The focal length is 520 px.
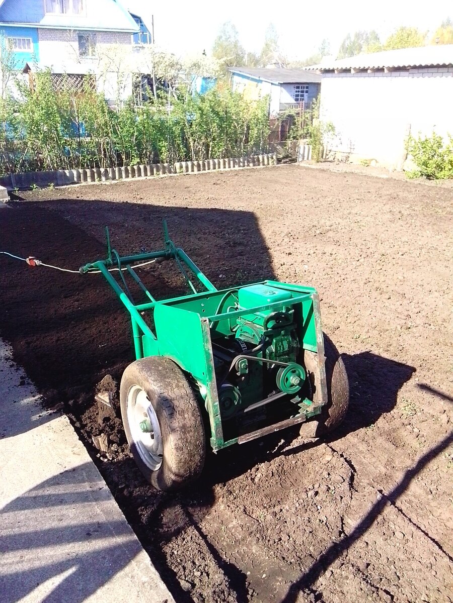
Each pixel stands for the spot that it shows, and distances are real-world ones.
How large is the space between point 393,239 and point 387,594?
7084 millimetres

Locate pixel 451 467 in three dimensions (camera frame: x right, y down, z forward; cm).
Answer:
(154, 114, 354)

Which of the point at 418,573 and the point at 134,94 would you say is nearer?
the point at 418,573

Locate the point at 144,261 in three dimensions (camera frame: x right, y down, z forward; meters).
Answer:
(-1.26, -0.61, 7.95)

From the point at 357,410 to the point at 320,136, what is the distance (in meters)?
16.8

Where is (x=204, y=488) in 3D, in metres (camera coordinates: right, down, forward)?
(-0.15, 1.23, 3.39)

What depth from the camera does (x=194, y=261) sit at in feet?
26.0

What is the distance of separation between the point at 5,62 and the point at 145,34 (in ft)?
104

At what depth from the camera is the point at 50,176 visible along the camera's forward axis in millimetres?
15000

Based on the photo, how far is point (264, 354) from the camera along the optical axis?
11.1 feet

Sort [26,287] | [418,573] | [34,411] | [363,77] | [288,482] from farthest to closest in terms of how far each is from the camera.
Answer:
[363,77] → [26,287] → [34,411] → [288,482] → [418,573]

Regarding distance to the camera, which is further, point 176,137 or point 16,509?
point 176,137

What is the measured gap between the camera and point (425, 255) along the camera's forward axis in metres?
8.09

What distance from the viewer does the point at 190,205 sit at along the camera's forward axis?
12.1 m

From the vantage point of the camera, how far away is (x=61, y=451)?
11.9 feet

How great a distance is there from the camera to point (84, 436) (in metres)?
3.88

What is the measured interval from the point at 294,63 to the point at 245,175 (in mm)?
69146

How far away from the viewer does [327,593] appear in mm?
2635

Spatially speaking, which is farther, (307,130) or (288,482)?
(307,130)

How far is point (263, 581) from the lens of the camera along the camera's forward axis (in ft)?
8.96

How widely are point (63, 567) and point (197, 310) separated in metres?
1.78

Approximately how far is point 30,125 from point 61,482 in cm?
1340

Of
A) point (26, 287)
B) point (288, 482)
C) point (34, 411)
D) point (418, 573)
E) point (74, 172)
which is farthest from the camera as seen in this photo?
point (74, 172)
